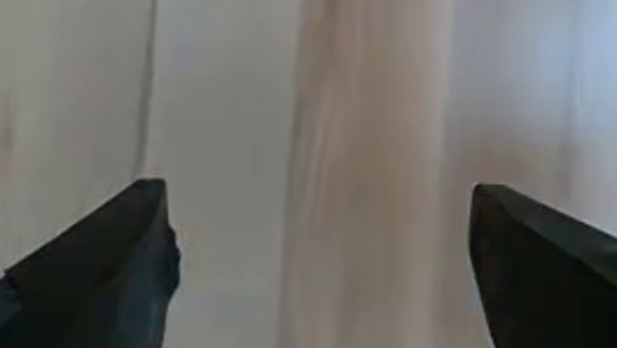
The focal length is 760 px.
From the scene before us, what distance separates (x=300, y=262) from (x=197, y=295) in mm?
33

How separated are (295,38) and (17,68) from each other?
0.088 metres

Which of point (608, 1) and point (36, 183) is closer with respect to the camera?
point (608, 1)

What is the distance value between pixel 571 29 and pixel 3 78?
0.169 meters

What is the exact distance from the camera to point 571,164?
0.217m

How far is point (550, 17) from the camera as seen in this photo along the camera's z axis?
0.213 metres

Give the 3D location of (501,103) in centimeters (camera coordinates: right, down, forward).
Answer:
(5.3, -2.0, 21.7)

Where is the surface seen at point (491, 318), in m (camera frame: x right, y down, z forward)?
(0.024, 0.018, 0.104)

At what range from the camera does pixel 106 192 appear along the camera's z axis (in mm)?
231

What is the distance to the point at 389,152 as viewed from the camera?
0.726 feet

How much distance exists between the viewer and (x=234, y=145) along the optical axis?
22.6 centimetres

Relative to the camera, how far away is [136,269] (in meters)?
0.086

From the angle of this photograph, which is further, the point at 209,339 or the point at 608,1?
the point at 209,339

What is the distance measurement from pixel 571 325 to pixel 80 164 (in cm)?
17.7

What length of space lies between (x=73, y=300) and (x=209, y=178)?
15.8 cm

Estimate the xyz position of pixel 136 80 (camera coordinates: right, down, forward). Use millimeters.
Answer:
(-52, -28, 226)

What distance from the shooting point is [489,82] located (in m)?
0.216

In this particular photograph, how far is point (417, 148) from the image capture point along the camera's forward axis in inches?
8.68

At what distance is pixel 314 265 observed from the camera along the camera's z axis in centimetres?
22.7

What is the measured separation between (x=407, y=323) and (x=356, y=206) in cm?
3.6
